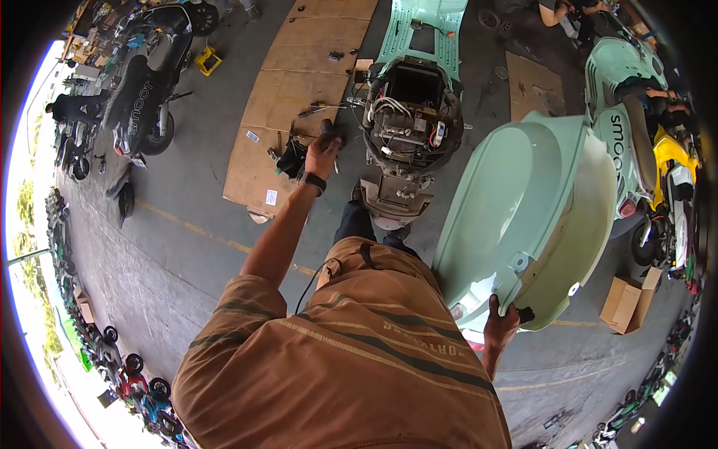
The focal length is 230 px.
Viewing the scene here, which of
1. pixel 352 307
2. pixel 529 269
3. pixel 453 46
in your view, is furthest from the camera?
pixel 453 46

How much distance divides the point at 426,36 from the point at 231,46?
1788 millimetres

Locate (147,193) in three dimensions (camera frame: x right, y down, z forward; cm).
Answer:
(-234.2, -32.1, 171.4)

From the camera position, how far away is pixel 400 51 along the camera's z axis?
94.7cm

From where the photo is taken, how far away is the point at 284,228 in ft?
1.331

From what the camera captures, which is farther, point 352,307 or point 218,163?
point 218,163

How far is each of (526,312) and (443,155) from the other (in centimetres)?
59.5

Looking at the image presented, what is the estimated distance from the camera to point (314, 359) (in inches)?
6.87

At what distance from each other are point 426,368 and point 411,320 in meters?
0.095

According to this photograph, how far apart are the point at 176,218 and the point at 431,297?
2302 millimetres

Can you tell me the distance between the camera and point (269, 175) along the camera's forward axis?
1.468 m

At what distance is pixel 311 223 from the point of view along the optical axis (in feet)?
4.844

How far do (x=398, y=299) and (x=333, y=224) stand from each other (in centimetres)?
122.9

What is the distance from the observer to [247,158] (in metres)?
1.495

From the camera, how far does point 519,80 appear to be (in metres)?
1.242

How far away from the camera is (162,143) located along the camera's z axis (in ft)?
4.913

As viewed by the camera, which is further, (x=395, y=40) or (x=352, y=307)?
(x=395, y=40)

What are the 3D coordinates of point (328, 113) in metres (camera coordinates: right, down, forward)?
(-0.207, -0.727, 1.402)

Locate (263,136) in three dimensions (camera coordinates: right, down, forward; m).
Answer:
(-0.695, -0.617, 1.475)

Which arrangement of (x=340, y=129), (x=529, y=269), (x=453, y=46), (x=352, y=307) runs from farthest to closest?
(x=340, y=129) > (x=453, y=46) > (x=529, y=269) > (x=352, y=307)

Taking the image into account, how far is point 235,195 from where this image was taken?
1.535 m

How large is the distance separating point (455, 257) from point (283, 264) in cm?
41.9

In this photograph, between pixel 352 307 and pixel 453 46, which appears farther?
pixel 453 46
